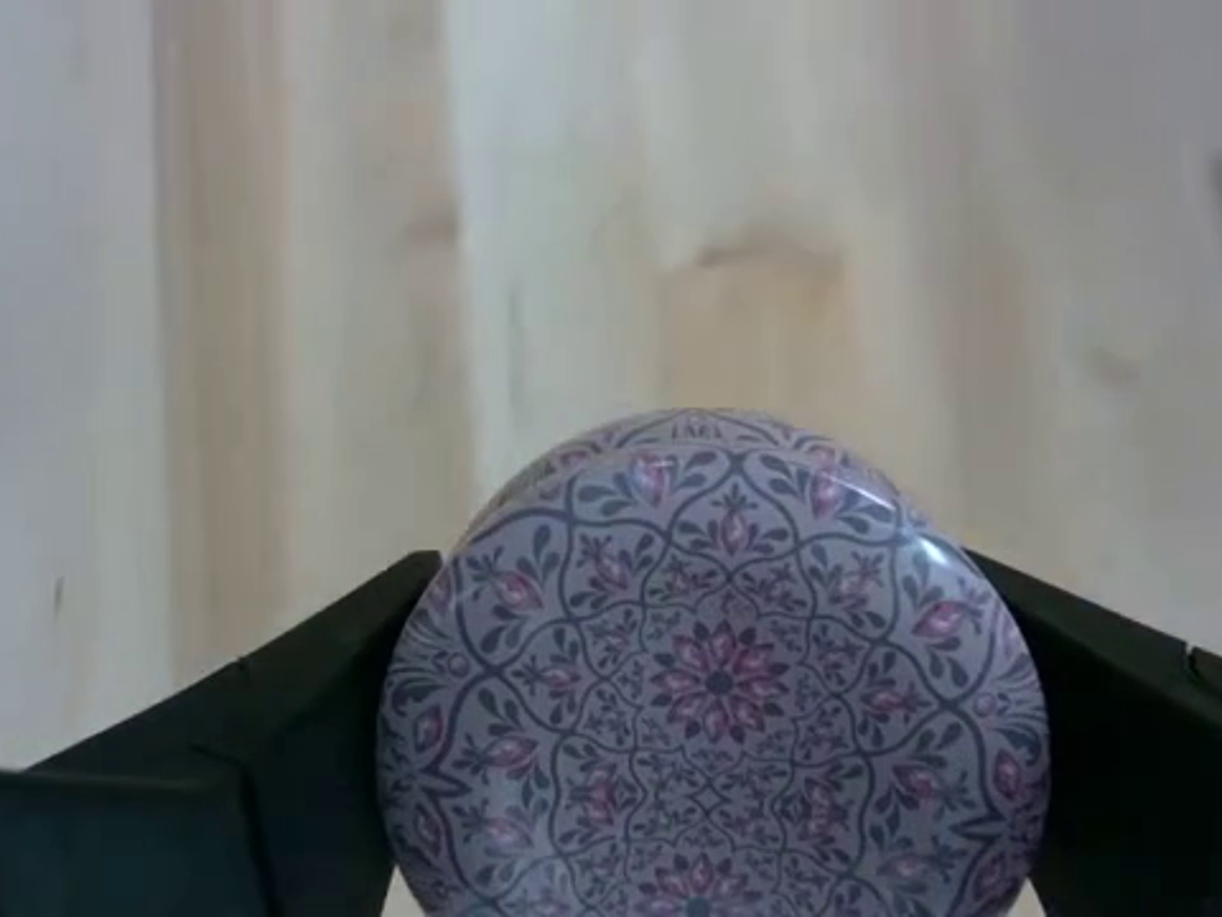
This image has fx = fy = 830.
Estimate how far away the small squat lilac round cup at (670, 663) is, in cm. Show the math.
True span ≈ 5.9 cm
Edges: (390, 663), (1032, 663)
Span in the image = 1032 − 390 = 642 px
Distance from the camera = focal length × true span ÷ span in the image = 830 × 5.9 ÷ 642 = 7.6 cm
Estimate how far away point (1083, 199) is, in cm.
19.2
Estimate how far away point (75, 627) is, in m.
0.185
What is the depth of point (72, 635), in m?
0.184
